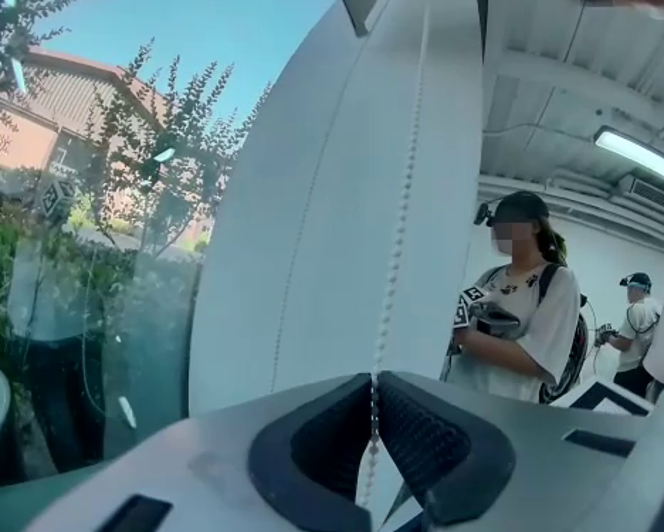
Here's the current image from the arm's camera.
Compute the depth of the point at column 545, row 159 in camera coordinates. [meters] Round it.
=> 1.50 m.
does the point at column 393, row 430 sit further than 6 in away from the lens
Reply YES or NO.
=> NO.
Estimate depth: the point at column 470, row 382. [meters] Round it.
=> 0.47 m.
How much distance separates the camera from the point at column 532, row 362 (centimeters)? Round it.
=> 36 cm.
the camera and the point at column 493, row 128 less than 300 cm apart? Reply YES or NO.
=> YES.
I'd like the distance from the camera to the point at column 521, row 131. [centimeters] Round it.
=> 137 cm.
